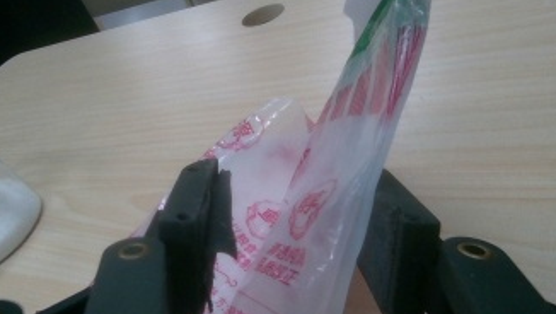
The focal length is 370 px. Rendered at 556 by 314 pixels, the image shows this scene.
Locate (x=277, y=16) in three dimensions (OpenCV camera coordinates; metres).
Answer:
(-0.002, -0.151, 0.402)

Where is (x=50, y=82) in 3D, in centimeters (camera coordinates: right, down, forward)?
(-31.2, -10.2, 48.3)

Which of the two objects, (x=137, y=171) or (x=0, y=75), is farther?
(x=0, y=75)

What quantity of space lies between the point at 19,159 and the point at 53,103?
104mm

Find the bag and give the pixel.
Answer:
[312,205]

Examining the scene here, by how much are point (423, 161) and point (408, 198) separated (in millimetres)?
134

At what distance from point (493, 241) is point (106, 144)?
29.2cm

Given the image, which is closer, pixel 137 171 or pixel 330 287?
pixel 330 287

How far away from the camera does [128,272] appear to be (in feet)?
0.199

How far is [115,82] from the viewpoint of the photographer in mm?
412

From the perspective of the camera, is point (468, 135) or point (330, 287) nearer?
point (330, 287)

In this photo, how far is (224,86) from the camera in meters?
0.329

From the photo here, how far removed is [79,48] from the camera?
0.548 m

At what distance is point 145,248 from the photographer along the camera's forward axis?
0.067 metres

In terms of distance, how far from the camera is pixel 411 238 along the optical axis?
7.2 centimetres

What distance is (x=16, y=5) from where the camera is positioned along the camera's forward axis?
117.6 cm

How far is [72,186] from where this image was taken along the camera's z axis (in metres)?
0.286

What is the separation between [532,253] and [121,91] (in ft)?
1.225
